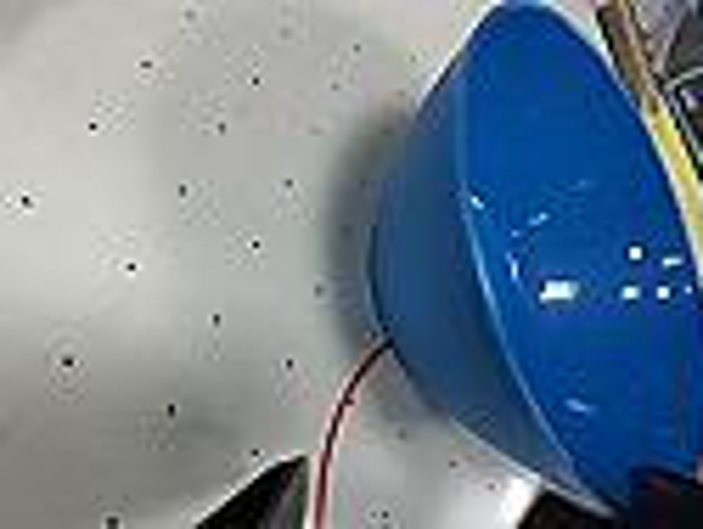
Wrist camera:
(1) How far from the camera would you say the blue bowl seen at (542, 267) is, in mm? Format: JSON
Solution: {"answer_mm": 225}
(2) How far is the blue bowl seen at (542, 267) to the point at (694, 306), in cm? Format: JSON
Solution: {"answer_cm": 6.2}
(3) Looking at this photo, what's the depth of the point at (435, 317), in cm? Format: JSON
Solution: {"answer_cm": 13.4}
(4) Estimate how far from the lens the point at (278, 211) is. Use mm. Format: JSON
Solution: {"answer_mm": 159}
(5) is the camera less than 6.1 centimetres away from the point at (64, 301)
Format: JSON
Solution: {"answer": false}
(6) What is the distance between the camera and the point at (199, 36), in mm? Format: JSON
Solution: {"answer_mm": 156}
